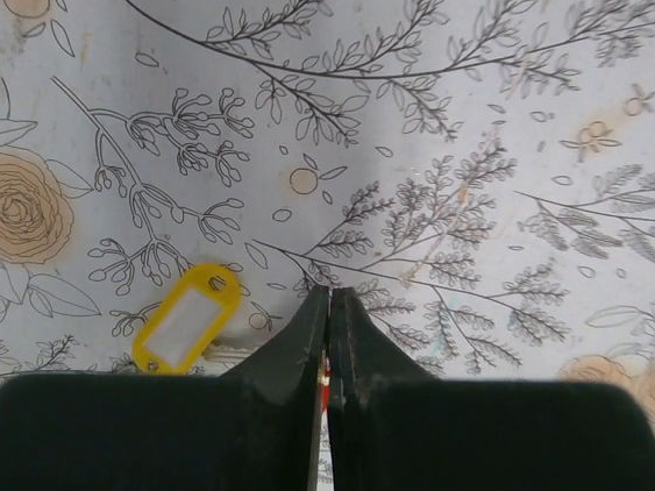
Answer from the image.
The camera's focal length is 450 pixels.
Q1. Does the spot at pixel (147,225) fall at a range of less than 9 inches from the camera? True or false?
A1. true

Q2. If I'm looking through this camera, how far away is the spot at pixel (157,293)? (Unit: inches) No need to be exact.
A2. about 6 inches

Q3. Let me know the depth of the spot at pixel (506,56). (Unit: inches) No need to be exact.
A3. about 5 inches

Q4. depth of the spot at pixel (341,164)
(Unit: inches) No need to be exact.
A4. about 6 inches

